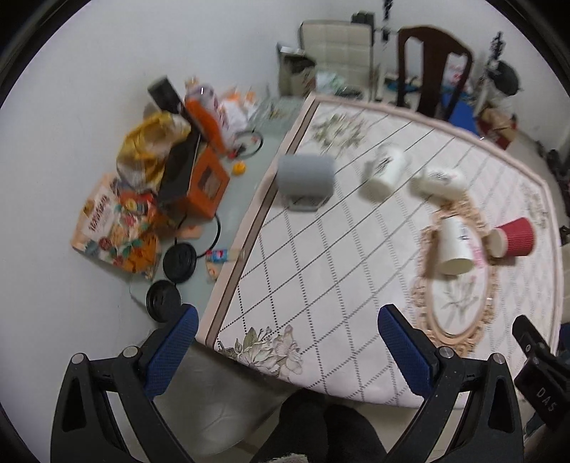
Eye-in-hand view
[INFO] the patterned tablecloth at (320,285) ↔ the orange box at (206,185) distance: 30.0 centimetres.
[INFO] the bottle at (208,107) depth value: 39.1 centimetres.
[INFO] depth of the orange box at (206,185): 42.2 centimetres.
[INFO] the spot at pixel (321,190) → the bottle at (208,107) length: 30.9 centimetres.
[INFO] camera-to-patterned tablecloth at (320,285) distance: 37.7 centimetres.
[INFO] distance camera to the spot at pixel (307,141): 50.2 centimetres.
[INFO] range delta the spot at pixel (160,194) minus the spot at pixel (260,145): -17.3 centimetres.
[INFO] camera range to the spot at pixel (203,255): 44.5 centimetres.
